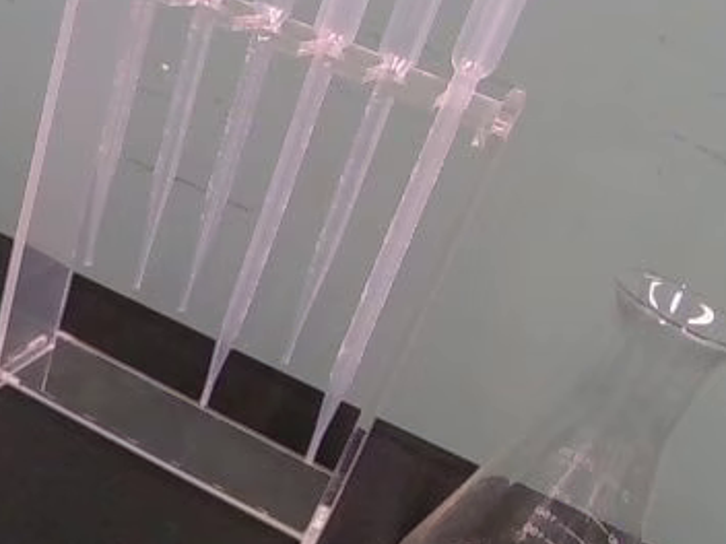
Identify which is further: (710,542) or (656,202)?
(710,542)

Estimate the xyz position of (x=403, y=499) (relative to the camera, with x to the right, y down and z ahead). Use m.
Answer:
(0.018, 0.103, 0.369)

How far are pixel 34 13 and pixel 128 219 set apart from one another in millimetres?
196

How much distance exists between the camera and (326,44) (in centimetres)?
27.1

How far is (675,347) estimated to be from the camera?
251 millimetres

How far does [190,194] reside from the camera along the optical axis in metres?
0.661

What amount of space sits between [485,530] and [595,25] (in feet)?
1.320

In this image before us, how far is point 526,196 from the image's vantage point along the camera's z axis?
0.625 m

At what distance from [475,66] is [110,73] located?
0.135 metres

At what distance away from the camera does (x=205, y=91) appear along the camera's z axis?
2.175 feet

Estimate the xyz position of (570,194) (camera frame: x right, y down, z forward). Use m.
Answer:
(0.150, -0.056, 0.616)

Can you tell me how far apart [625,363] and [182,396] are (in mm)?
195

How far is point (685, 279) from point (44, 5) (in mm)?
560

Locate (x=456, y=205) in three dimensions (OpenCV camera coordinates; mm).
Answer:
(31, -22, 279)

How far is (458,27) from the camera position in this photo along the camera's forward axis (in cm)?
60.3

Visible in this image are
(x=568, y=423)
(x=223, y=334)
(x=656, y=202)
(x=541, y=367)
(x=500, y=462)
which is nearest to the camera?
(x=568, y=423)

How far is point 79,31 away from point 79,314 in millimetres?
170

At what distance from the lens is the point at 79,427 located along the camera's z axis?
0.328 metres

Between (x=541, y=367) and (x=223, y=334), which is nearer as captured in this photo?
(x=223, y=334)

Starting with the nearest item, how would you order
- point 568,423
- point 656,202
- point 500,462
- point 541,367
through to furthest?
point 568,423 → point 500,462 → point 656,202 → point 541,367

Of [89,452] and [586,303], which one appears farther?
[586,303]

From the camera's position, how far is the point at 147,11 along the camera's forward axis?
28.1 cm

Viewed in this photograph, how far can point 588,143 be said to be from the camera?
602 millimetres
